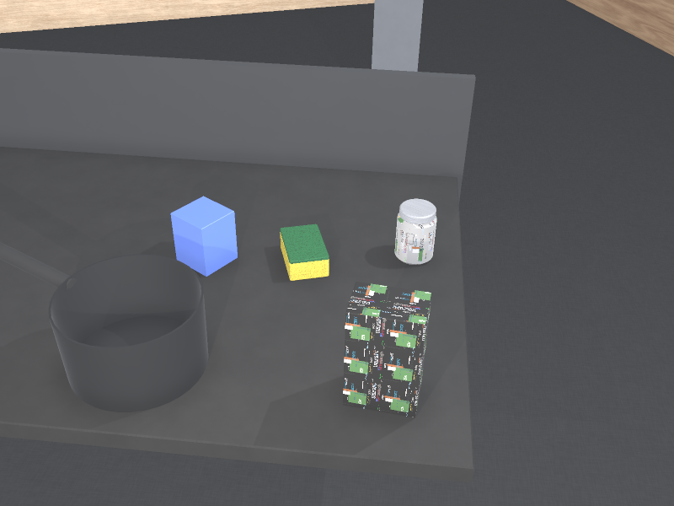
### depth of pixel (430, 195)
Answer in feet. Reply in plain English.
The camera sees pixel (430, 195) at a depth of 4.7 feet.

### I need to know: is the box at (385, 348) over 2 feet from the camera?
yes

### Can you tell me which is farther away, pixel (670, 285) or the jar at (415, 231)? Reply in plain English.
Between pixel (670, 285) and the jar at (415, 231), the object deeper in the scene is pixel (670, 285).

### Let me know the depth of the sponge at (304, 252). Answer in feet. Reply in plain English.
The depth at the sponge at (304, 252) is 3.9 feet.

### From where this photo was taken, how far away is pixel (215, 235)? Answer in feet. Reply in plain English.
Pixel (215, 235) lies at roughly 3.9 feet from the camera.

### What's the distance from my viewpoint to pixel (143, 460)? Answer in feet. Reply in plain English.
The z-distance from the camera to pixel (143, 460) is 5.5 feet.

### At what distance from the camera does pixel (11, 481) appear? Answer in feet. Reply in plain English.
The photo places pixel (11, 481) at a depth of 5.3 feet.

### Give me the depth of pixel (405, 257). Answer in feet. Reply in plain English.
By my estimate, pixel (405, 257) is 4.0 feet from the camera.

